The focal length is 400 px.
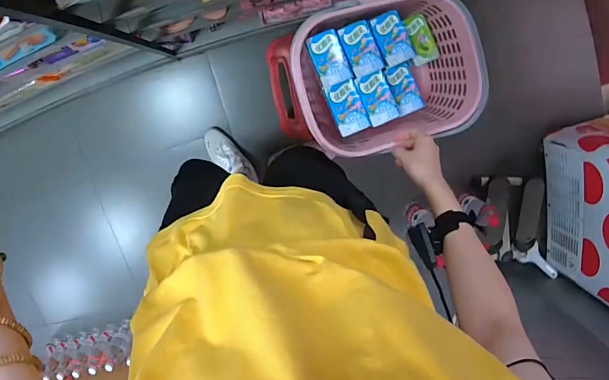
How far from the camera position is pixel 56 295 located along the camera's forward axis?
5.288 ft

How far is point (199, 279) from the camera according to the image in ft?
1.268

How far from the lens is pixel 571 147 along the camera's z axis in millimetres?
1408

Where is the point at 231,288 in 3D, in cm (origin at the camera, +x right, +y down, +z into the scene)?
(-6.5, 8.9, 35.4)

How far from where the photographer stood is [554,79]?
63.32 inches

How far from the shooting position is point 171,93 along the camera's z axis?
4.780ft

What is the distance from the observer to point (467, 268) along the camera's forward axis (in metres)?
0.523

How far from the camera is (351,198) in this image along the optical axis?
577 millimetres

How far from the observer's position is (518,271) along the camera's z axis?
1.885 metres

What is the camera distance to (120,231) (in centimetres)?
158.4

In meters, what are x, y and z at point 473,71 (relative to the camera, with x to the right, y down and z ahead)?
(0.381, -0.262, 0.817)

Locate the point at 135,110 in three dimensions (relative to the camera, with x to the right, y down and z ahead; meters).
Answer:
(-0.663, -0.311, 1.466)
